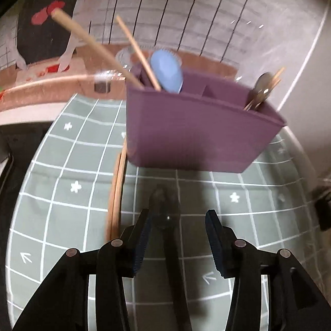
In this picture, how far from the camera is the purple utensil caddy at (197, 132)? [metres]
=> 0.154 m or so.
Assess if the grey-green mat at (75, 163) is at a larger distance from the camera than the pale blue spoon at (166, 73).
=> yes
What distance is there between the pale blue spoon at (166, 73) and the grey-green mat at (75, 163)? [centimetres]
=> Best guess: 15.7 cm.
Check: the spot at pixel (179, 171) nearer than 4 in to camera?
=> no
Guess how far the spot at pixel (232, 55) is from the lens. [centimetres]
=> Maybe 21.6 cm.
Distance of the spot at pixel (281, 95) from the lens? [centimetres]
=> 26.3 cm.
